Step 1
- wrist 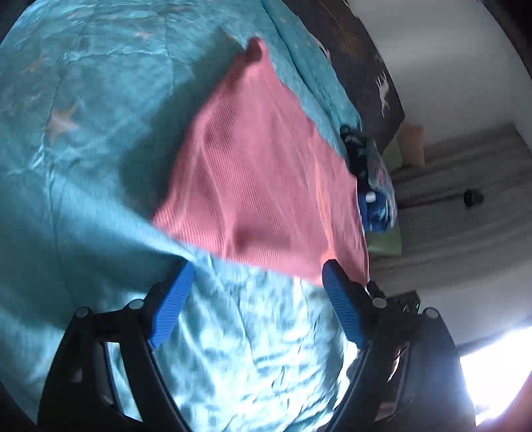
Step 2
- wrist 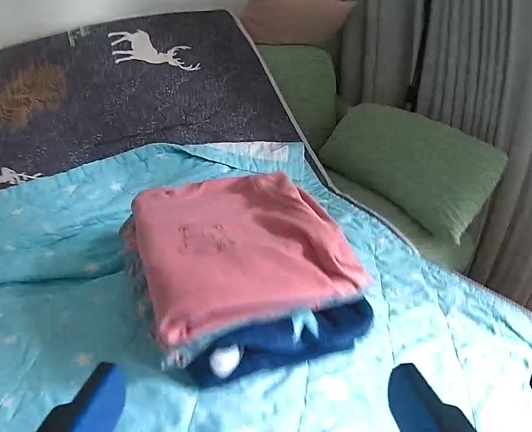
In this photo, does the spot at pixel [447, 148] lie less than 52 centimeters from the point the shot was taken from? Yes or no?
no

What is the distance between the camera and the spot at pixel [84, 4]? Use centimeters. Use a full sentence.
The spot at pixel [84, 4] is at a depth of 88.3 centimeters.

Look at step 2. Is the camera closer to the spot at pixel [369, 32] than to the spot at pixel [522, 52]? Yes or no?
no

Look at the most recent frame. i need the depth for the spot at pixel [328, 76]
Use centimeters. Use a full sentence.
The spot at pixel [328, 76] is at a depth of 124.4 centimeters.

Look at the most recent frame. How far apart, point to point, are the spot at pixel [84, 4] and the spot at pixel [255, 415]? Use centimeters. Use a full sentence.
In the real scene, the spot at pixel [84, 4] and the spot at pixel [255, 415] are separated by 114.5 centimeters, point to point.

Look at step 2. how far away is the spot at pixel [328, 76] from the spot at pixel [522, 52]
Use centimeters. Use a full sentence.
From the spot at pixel [522, 52] to the spot at pixel [328, 76] it is 68.6 centimeters.

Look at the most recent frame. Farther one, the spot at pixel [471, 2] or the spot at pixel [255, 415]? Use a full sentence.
Comparing how far the spot at pixel [471, 2] and the spot at pixel [255, 415] are from the camera, the farther is the spot at pixel [471, 2].

